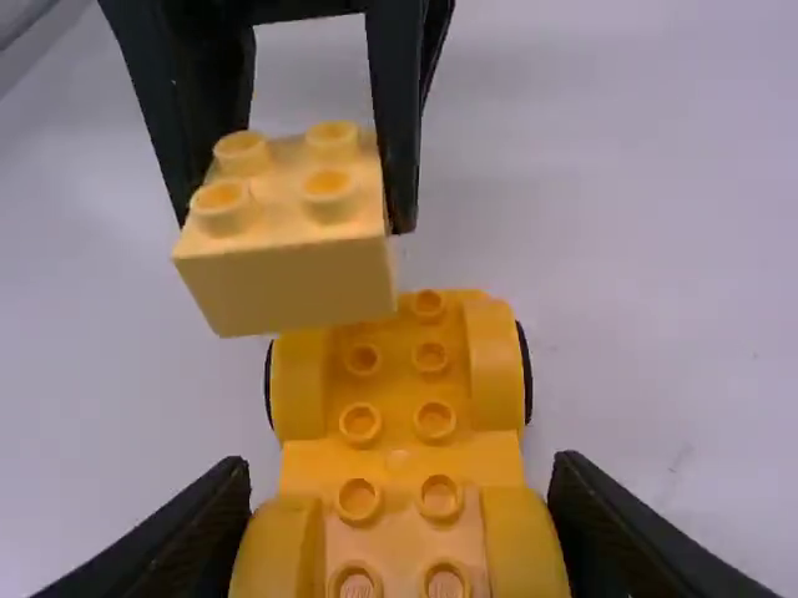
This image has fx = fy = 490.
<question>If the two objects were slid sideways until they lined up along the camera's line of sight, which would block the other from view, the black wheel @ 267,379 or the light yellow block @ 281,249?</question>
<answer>the light yellow block</answer>
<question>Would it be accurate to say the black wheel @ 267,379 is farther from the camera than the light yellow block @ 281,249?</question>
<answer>yes</answer>
